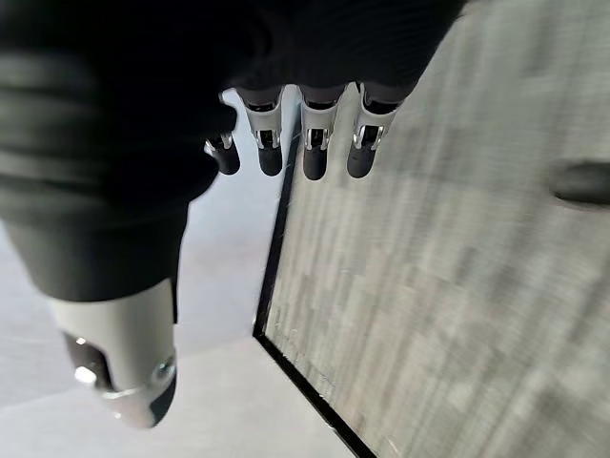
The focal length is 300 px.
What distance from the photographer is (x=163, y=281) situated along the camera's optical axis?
90 millimetres

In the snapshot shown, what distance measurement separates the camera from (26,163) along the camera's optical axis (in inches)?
2.12

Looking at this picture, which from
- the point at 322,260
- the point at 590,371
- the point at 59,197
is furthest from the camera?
the point at 322,260

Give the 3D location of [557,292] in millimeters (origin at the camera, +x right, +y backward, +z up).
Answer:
(474, -532, -86)

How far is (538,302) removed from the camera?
0.553 meters

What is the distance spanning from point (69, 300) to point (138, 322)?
0.020m

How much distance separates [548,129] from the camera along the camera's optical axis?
0.531 meters

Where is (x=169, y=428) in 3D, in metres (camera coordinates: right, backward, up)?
(-0.310, -0.777, -0.476)

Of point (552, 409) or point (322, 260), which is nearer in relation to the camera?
point (552, 409)

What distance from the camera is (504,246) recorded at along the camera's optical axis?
58.8 cm

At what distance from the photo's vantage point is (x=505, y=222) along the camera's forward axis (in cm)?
58.6

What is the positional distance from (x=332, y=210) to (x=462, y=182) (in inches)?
14.81

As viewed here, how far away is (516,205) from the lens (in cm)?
57.1

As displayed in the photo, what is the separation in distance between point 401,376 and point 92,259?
0.845 m

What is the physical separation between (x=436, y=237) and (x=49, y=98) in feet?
2.444

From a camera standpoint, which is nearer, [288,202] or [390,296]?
[390,296]

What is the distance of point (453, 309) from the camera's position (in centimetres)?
66.8

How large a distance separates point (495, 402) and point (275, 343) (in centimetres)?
73.4

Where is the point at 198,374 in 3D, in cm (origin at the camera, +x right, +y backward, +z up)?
(-28.9, -95.5, -41.3)

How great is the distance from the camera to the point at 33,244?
6.5cm

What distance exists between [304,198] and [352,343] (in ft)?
1.595

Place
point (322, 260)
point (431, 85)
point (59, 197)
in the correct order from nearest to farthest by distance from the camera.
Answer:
point (59, 197) < point (431, 85) < point (322, 260)

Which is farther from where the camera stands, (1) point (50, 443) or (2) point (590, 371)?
(1) point (50, 443)
